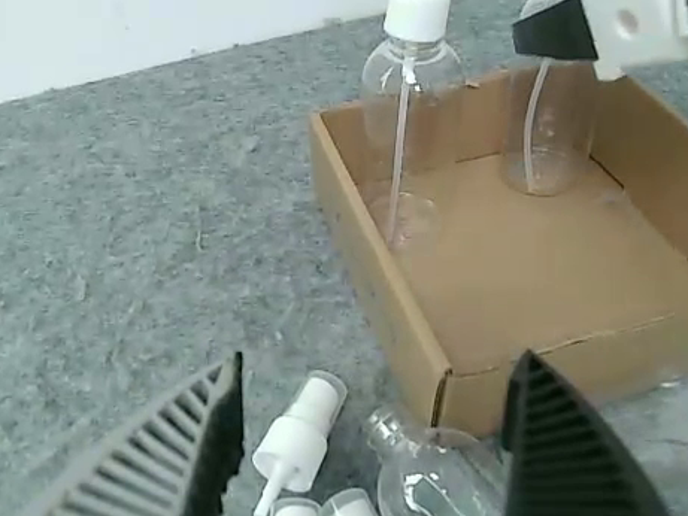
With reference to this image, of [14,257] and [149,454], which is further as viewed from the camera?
[14,257]

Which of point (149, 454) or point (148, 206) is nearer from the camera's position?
point (149, 454)

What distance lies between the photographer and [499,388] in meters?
0.22

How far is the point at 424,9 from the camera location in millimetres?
230

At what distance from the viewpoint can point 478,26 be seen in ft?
1.47

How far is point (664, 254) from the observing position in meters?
0.30

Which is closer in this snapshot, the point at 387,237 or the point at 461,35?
the point at 387,237

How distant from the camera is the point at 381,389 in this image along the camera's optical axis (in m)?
0.25

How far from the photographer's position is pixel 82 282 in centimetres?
28.7

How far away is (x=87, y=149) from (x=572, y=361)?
262mm

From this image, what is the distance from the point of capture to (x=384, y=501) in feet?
0.71

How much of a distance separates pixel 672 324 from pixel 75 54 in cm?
36.5

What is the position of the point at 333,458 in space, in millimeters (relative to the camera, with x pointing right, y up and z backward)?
(-4, -70, -233)

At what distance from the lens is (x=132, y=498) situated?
0.09 meters

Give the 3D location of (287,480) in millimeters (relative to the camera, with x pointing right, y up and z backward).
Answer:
(-19, -73, -219)

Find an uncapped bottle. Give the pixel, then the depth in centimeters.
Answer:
(436,495), 21.9 centimeters

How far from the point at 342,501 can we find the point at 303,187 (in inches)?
6.20

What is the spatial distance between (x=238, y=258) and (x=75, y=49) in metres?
0.22

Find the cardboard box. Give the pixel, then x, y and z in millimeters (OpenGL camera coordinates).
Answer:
(555, 257), at (93, 0, -300)
